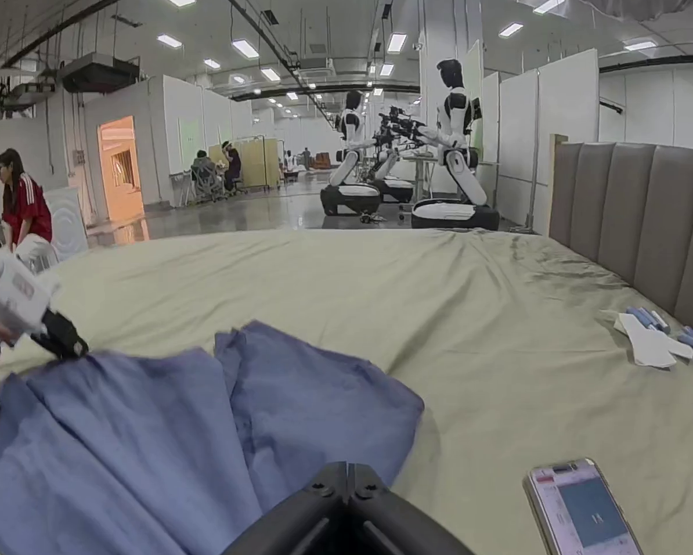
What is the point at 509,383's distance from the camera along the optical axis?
32.3 centimetres

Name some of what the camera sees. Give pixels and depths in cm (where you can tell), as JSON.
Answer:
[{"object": "phone", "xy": [593, 538], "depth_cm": 13.7}, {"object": "person", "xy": [26, 209]}]

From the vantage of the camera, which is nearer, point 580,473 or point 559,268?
point 580,473

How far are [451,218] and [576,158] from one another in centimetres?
163.8

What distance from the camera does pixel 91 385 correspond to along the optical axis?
30.5 cm

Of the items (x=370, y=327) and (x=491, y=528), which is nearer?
(x=491, y=528)

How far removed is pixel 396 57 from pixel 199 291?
28.270ft

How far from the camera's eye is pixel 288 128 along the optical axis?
7715 mm

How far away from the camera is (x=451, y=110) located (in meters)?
2.230

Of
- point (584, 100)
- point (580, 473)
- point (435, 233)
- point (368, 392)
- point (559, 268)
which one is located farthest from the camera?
point (584, 100)

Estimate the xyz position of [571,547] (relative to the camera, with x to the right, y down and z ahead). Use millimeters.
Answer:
(158, 176, 136)

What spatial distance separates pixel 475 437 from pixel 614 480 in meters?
0.142

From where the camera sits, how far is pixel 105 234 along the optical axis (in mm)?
5231

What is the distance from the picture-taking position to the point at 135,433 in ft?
0.802

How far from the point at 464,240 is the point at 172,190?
289.80 inches

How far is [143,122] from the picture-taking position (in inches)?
239.75

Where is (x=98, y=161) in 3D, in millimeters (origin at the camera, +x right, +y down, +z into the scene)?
(-5775, -2989, 6165)

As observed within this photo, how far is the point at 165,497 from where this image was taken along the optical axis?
0.186m
